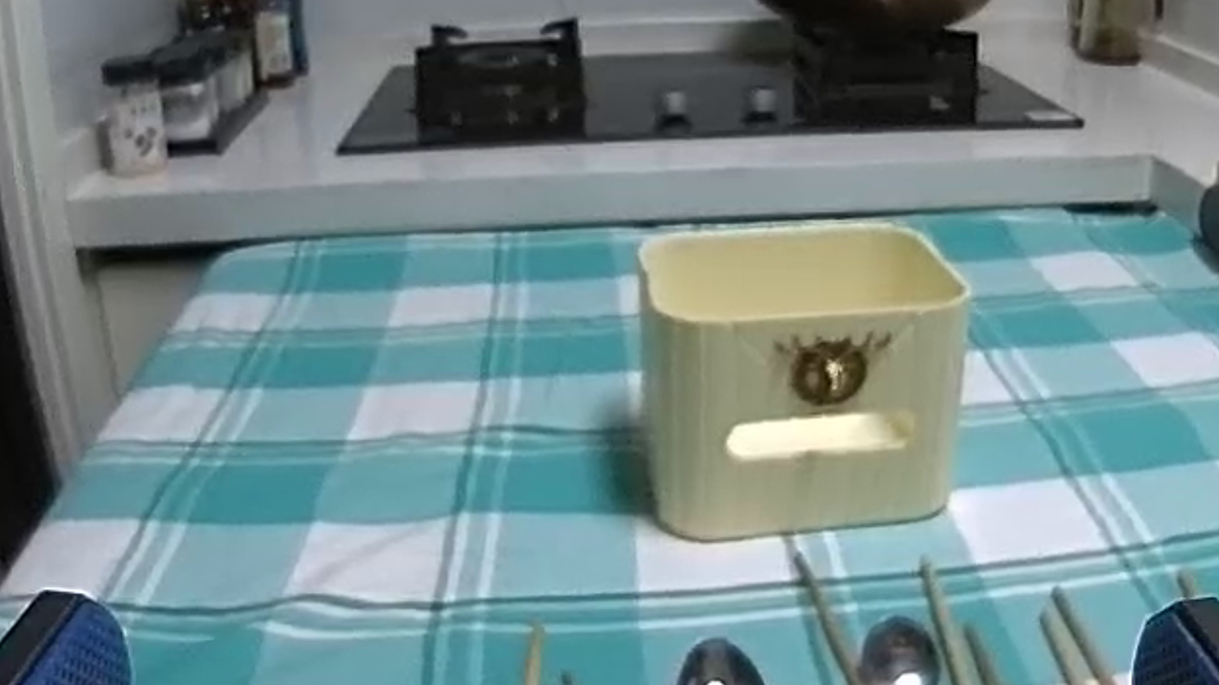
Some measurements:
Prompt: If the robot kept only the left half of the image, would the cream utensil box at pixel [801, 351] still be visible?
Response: no

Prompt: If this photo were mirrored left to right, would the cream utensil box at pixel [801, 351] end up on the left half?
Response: yes

